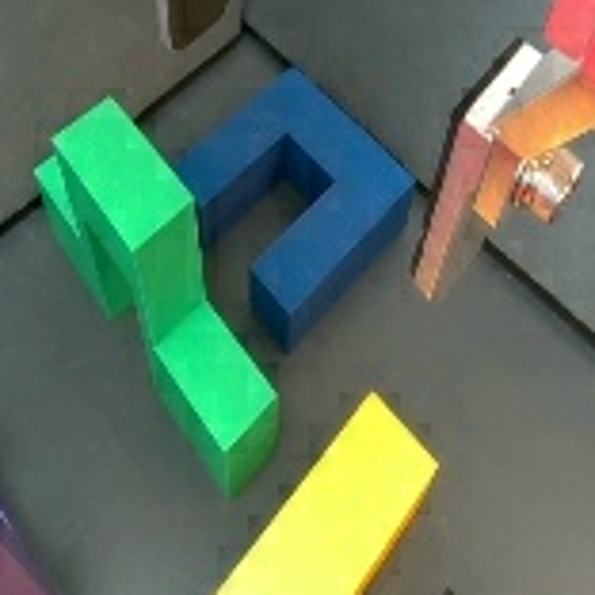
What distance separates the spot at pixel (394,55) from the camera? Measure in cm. 36.7
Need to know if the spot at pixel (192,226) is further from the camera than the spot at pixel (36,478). No
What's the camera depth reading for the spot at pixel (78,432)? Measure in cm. 29.5
